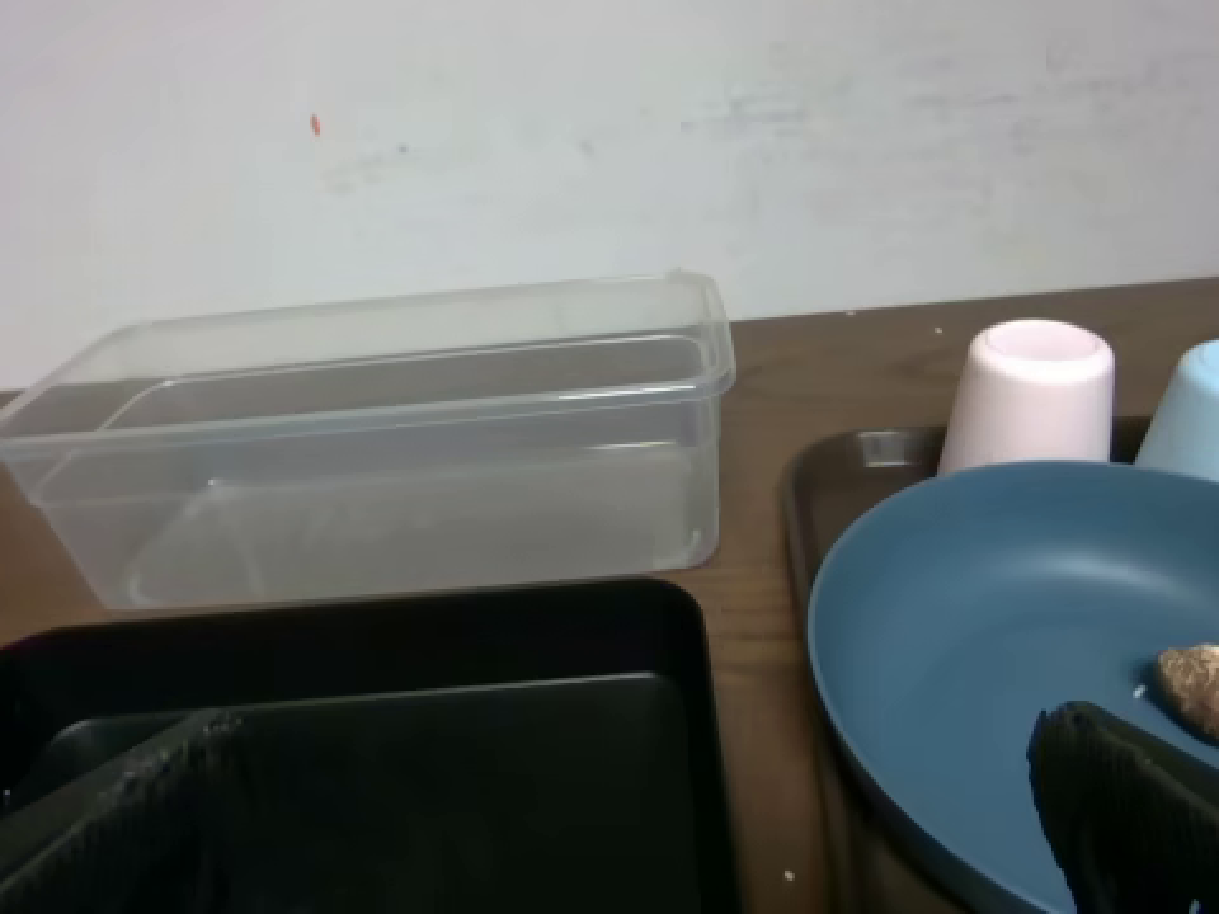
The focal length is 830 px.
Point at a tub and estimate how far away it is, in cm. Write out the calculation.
Position in the image: (377, 445)
Endpoints: (14, 477), (720, 417)
Span in pixels = √((720 - 14)² + (477 - 417)²) = 709 px
Actual span ≈ 28.9 cm
Depth = focal length · actual span / span in pixels = 830 · 28.9 / 709 = 33.8 cm
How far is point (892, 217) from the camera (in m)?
0.58
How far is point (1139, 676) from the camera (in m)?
0.29
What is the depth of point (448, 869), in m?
0.26
